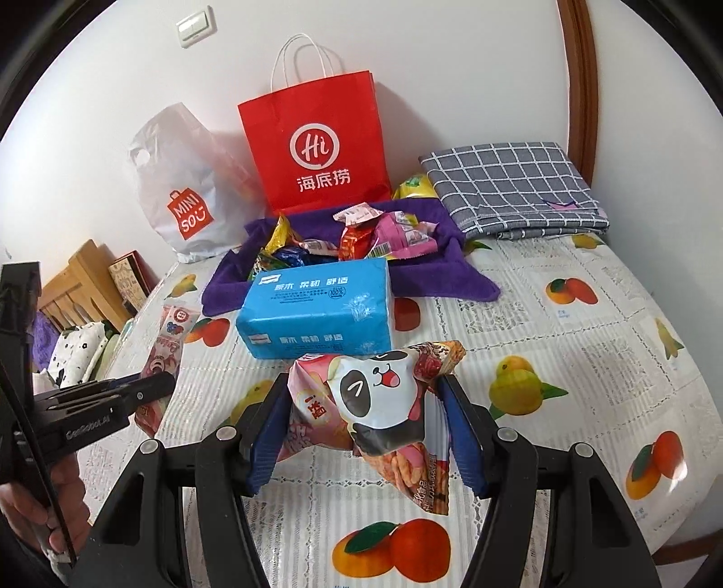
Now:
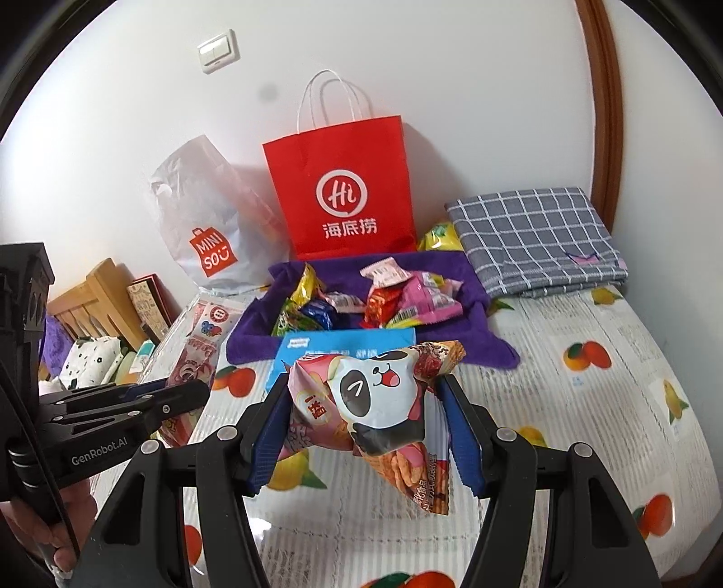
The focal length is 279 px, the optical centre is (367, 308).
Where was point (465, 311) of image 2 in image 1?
[440, 248]
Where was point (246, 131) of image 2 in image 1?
[222, 98]
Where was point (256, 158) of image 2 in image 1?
[232, 124]
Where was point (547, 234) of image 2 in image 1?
[524, 183]
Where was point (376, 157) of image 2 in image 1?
[347, 109]
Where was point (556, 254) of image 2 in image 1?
[534, 201]
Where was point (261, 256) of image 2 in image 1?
[237, 214]
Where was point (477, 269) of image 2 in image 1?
[452, 212]
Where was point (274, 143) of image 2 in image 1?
[249, 103]
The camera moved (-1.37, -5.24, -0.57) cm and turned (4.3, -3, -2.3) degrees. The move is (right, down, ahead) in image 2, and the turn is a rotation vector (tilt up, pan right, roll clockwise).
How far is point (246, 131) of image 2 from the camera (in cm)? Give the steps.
Match in image 1: (222, 98)
Lens distortion: too large to triangulate
Depth: about 44.8 cm
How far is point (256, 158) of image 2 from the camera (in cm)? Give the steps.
Match in image 1: (232, 124)
Lens distortion: too large to triangulate
Depth: about 48.7 cm
